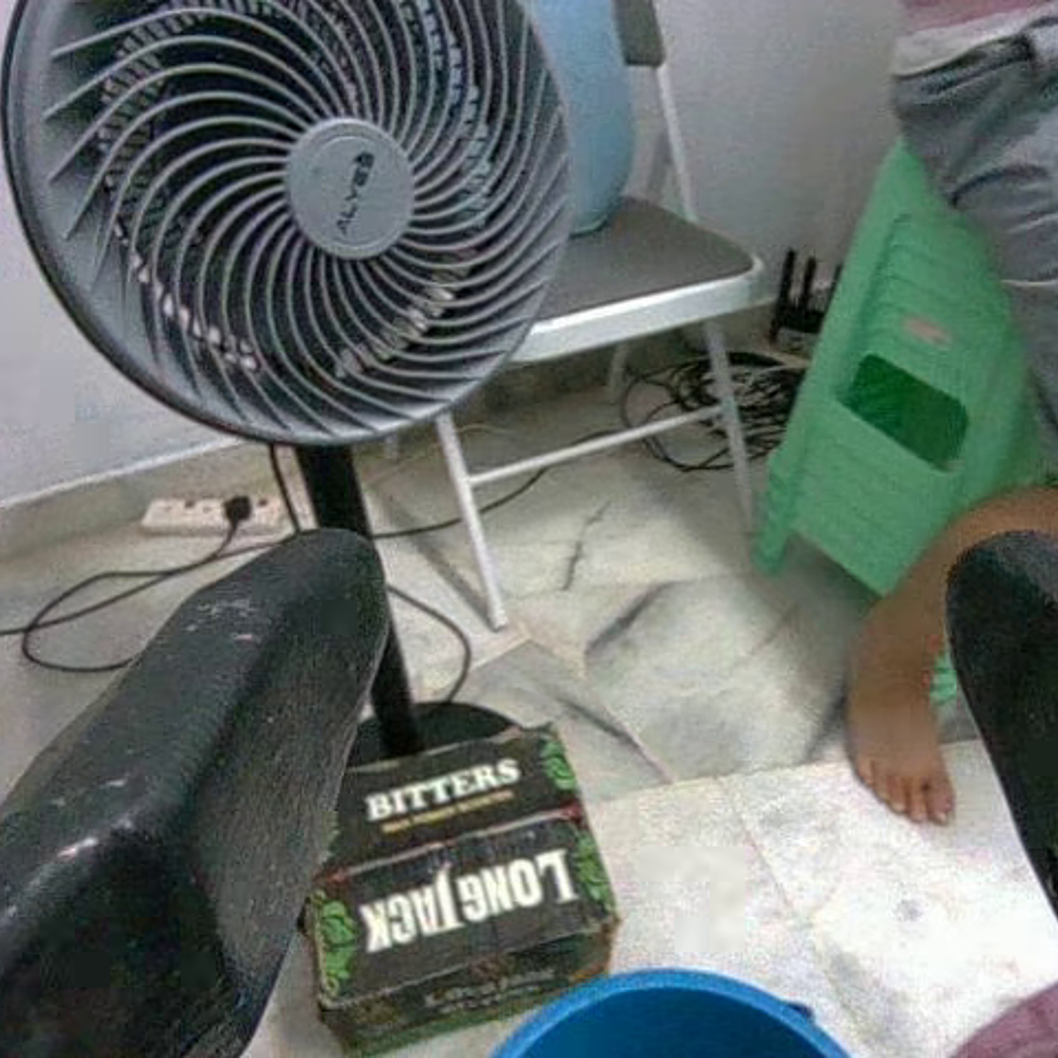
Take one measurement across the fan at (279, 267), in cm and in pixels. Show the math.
Real size ~ 24.2 cm
Opposite edges: (42, 267), (556, 267)
Apparent size = 556 - 42 = 514 px
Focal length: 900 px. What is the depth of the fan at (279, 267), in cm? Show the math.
Depth = focal length * real size / apparent size = 900 * 24.2 / 514 = 42.4 cm
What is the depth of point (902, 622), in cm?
89.2
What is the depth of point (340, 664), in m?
0.087
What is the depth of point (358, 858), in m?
0.701
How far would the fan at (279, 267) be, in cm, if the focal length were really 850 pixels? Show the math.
Depth = focal length * real size / apparent size = 850 * 24.2 / 514 = 40.0 cm
